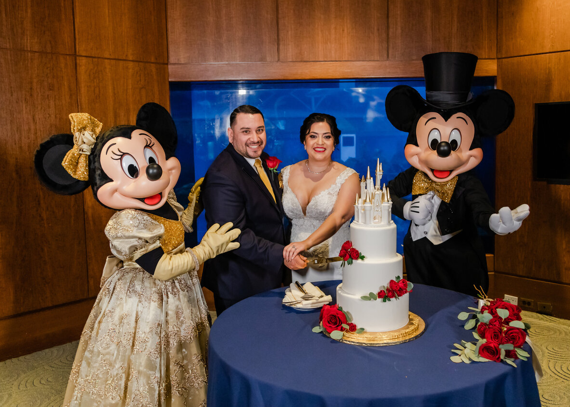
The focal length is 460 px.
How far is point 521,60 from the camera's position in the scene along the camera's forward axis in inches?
144

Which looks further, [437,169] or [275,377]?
[437,169]

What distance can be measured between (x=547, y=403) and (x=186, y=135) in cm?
322

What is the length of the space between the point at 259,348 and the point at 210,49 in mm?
2790

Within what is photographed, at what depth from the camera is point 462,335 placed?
1.66 m

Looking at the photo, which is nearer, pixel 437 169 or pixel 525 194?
pixel 437 169

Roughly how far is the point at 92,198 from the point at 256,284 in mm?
1695

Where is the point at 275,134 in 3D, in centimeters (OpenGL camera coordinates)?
(-8, 61, -413)

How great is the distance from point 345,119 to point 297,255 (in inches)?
84.9

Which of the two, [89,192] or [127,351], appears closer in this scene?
[127,351]

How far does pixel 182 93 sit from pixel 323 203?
2.03 meters

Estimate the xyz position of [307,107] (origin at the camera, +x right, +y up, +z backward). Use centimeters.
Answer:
(20, 86, -412)

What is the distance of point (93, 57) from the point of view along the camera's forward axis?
3.39m

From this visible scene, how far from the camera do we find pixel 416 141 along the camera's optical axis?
272cm

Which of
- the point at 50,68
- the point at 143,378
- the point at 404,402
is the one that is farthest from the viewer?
the point at 50,68

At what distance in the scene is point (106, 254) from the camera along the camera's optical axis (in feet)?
11.7

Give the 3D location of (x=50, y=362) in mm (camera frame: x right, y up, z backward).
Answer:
(-1590, -1078, -3140)

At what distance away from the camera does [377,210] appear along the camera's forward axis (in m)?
1.67

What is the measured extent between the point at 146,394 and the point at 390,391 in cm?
113

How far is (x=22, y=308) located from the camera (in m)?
3.20

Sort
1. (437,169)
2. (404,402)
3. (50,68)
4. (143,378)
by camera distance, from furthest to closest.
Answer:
(50,68) → (437,169) → (143,378) → (404,402)

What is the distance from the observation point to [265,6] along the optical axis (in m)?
3.70

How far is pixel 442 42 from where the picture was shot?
3.75 meters
